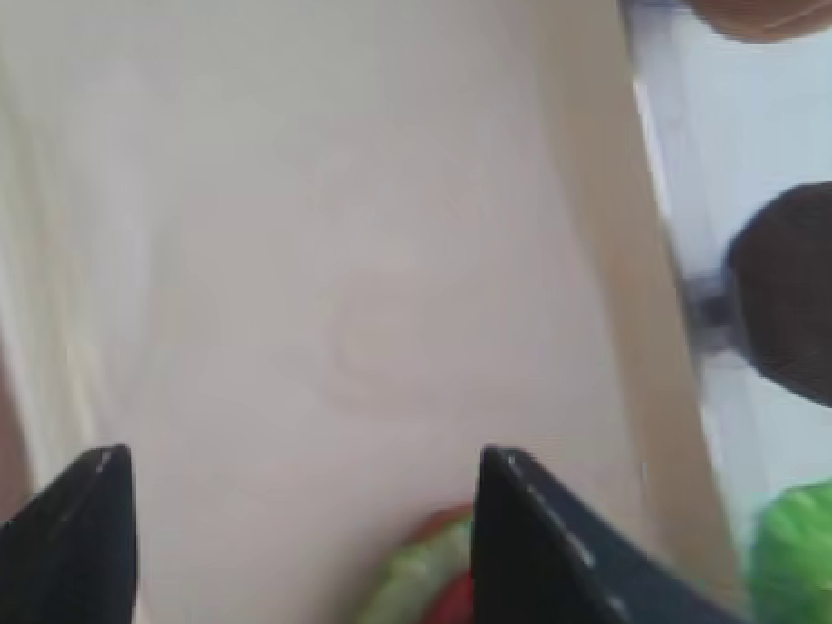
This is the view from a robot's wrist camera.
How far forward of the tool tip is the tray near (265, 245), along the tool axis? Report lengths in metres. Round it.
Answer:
around 0.17 m
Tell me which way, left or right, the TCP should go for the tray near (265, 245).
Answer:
left
